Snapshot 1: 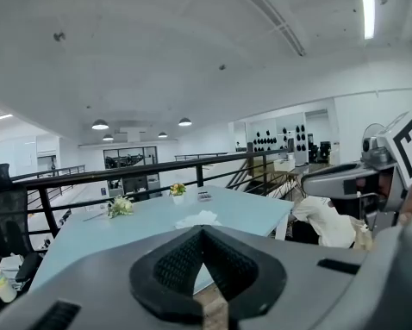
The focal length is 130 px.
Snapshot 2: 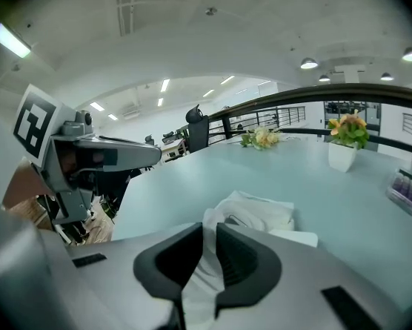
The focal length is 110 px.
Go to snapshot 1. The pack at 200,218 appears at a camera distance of 1.9 ft.
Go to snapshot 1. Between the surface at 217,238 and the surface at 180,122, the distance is 16.2 ft.
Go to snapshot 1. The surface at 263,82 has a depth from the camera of 10.6 ft.
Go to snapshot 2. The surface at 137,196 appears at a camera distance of 1.2 ft.
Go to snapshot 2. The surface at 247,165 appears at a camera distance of 1.1 ft.
